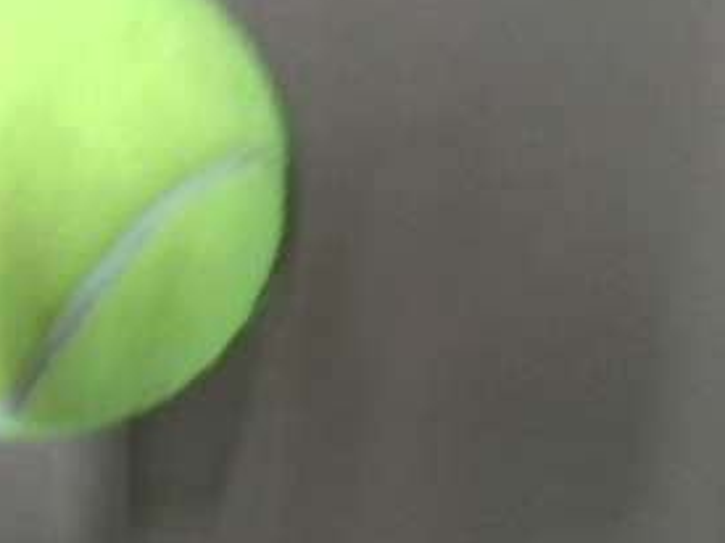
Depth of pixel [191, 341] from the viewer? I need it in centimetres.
approximately 13.5 centimetres
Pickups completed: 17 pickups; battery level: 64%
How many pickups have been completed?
17 pickups have been completed.
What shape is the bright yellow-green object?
It is round, like a sphere.
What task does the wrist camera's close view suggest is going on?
The gripper seems to be approaching or handling a tennis ball, perhaps to pick it up.
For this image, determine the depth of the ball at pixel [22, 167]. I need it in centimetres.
approximately 11.8 centimetres
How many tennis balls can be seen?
Just one.
